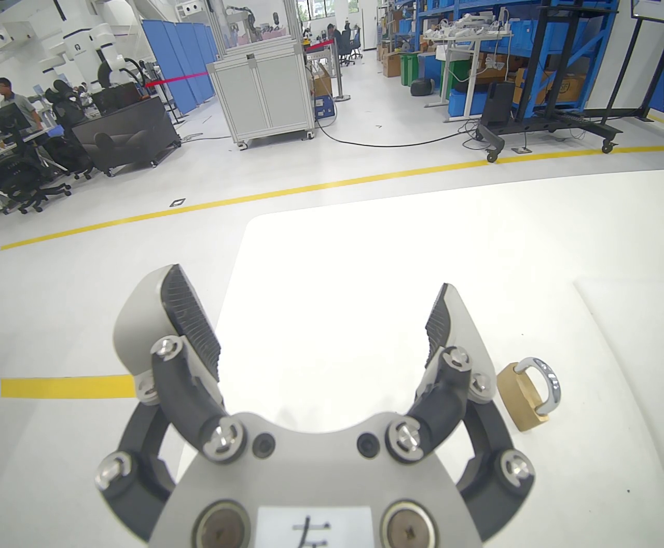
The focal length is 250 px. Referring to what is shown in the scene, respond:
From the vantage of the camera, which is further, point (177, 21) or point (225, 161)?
point (177, 21)

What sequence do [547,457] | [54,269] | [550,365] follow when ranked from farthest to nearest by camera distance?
[54,269]
[550,365]
[547,457]

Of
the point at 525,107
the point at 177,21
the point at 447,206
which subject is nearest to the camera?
the point at 447,206

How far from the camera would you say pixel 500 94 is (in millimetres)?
1747

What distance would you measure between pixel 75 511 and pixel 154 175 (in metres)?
2.823

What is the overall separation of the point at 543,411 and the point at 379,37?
7.835m

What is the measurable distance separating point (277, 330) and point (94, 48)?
376.4 cm

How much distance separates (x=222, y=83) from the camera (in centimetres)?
239.1

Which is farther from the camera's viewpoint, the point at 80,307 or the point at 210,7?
the point at 210,7

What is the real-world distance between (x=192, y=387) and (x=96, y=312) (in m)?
1.671

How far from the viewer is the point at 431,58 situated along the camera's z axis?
3309 millimetres

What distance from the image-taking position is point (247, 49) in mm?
2294

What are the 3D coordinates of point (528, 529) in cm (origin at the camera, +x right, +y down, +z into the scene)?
(14.0, 17.4, 14.7)

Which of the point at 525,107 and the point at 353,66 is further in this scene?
the point at 353,66

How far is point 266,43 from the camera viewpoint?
2274mm

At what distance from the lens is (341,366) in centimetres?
24.6

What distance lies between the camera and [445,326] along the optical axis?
0.101 metres

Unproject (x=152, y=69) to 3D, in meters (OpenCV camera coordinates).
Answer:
(-2.919, -3.467, 3.940)

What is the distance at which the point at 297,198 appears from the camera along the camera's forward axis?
184.7cm

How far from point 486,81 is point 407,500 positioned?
333.5cm

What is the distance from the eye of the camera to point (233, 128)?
2690 mm

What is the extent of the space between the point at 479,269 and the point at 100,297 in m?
1.782

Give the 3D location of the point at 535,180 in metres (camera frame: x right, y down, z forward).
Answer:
(0.363, -0.160, 0.409)
